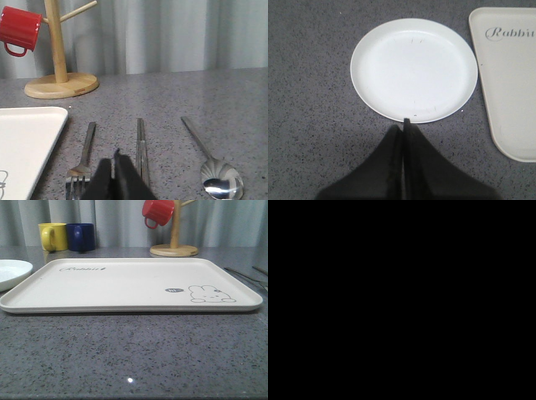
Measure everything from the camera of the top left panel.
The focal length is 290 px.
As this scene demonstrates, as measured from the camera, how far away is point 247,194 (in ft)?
0.907

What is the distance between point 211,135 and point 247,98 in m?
0.156

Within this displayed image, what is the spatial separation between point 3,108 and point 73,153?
21.9 cm

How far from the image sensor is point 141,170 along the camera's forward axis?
31.2 centimetres

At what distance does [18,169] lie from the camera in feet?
1.031

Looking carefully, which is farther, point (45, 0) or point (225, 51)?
point (225, 51)

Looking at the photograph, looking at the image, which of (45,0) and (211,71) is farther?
(211,71)

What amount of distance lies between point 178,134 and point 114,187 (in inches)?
12.02

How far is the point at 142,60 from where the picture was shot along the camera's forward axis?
670 millimetres

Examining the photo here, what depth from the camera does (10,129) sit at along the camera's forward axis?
16.16 inches

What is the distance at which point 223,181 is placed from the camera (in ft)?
0.925

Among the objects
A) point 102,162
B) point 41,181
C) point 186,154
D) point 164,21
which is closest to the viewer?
point 102,162

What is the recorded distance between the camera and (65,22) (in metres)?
0.643

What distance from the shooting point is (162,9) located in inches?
25.38

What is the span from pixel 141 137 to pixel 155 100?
0.467ft

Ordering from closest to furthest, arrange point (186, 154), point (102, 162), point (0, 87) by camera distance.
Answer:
point (102, 162) < point (186, 154) < point (0, 87)

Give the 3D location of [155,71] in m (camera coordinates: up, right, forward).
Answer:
(0.067, 0.048, 0.692)

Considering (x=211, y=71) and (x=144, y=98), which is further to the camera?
(x=211, y=71)

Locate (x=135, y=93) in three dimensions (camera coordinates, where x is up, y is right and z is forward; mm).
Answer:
(12, 3, 546)

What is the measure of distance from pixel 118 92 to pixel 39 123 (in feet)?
0.572

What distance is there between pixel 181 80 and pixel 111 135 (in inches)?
10.71

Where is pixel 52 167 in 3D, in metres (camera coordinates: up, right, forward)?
(-0.075, -0.090, 0.320)

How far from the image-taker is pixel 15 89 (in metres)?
0.599
